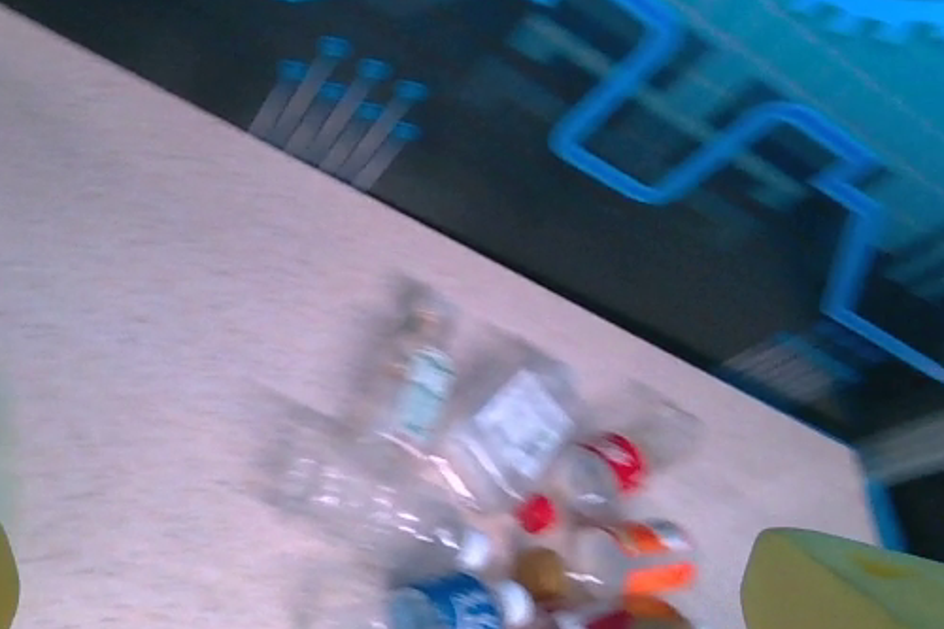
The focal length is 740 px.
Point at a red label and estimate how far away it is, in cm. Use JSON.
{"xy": [620, 454], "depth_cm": 62.2}
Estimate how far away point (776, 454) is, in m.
0.846
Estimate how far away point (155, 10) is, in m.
0.593
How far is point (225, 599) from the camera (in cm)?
46.4
